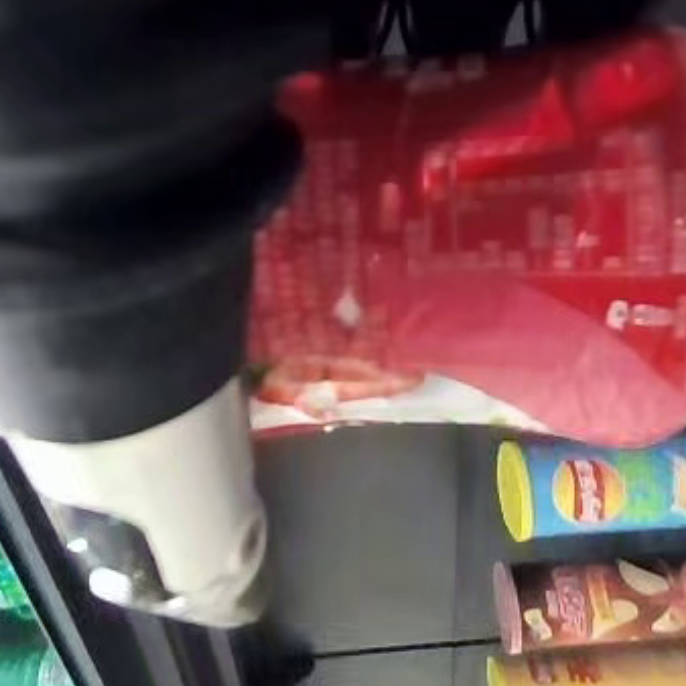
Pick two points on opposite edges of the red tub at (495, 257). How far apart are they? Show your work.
True span ≈ 4.6 cm
Opposite edges: (483, 390), (514, 53)
Span in pixels = √((514 - 483)² + (390 - 53)²) = 338 px
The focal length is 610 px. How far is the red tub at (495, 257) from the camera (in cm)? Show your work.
Depth = focal length × true span / span in pixels = 610 × 4.6 / 338 = 8.3 cm
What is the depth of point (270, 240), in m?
0.08
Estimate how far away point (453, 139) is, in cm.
7.9
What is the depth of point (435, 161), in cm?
7.9
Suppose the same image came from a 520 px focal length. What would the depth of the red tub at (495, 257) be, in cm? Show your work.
Depth = focal length × true span / span in pixels = 520 × 4.6 / 338 = 7.1 cm
